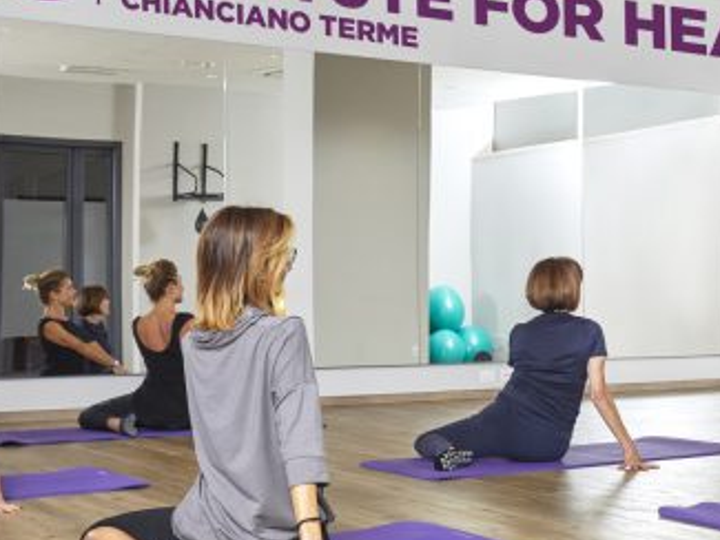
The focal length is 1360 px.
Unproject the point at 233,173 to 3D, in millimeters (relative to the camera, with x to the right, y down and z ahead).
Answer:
(-748, -575, 8219)

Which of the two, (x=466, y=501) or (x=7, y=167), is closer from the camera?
(x=466, y=501)

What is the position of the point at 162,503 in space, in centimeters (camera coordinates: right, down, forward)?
(-66, 79, 467)

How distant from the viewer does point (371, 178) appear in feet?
28.6

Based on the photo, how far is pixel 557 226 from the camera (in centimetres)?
1001

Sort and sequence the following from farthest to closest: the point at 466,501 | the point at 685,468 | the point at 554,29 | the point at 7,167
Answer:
the point at 554,29
the point at 7,167
the point at 685,468
the point at 466,501

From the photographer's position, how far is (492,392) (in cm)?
919

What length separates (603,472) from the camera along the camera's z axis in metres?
5.30

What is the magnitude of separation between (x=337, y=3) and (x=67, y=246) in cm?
224

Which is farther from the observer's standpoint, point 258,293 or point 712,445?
point 712,445

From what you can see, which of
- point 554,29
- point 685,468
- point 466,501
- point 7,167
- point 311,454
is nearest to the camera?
point 311,454

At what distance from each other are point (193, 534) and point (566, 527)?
4.43 ft

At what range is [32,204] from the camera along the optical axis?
7.62 meters

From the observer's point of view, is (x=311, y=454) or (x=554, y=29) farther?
(x=554, y=29)

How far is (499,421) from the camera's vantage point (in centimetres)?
541

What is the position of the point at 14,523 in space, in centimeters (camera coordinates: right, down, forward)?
(-104, 76, 423)

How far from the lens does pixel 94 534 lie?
3.34 m

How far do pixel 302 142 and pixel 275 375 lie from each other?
5.57 m

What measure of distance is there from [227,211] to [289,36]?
17.9 ft

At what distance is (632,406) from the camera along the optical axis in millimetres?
8468

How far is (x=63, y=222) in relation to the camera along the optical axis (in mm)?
7699

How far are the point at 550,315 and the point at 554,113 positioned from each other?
4.74 m

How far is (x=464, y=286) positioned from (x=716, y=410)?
214cm
